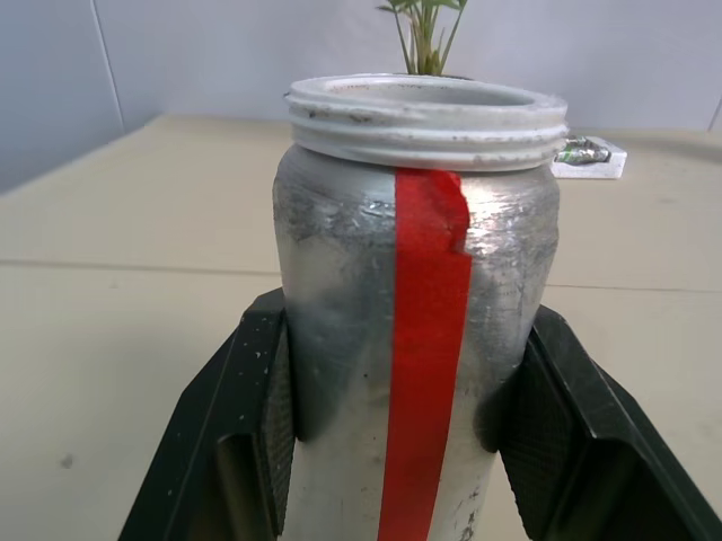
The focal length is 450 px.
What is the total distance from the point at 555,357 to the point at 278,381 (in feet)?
0.136

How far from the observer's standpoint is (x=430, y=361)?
0.205ft

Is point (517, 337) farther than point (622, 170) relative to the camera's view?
No

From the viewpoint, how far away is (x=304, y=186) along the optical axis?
0.063 meters

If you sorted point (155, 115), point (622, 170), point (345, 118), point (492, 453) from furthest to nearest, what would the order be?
point (155, 115), point (622, 170), point (492, 453), point (345, 118)

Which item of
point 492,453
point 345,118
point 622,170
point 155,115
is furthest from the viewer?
point 155,115

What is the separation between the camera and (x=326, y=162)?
2.42 inches

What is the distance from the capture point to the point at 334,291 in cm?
6.2

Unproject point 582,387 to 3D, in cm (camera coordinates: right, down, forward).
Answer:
(3.1, 1.6, 6.1)

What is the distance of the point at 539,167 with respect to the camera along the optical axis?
64mm

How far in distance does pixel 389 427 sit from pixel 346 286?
0.076ft

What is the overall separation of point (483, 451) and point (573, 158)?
0.383 metres

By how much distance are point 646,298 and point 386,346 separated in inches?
8.17

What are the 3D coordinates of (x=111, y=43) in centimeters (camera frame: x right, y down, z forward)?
(-32.3, -29.6, 57.5)

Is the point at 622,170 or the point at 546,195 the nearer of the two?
the point at 546,195

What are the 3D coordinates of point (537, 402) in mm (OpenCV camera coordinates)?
(26, 20, 66)

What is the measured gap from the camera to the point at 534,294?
2.55 inches

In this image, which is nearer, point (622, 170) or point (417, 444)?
point (417, 444)

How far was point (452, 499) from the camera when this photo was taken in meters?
0.077

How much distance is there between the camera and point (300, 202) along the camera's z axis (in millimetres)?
63

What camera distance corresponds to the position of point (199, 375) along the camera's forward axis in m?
0.065

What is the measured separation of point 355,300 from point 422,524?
45 mm
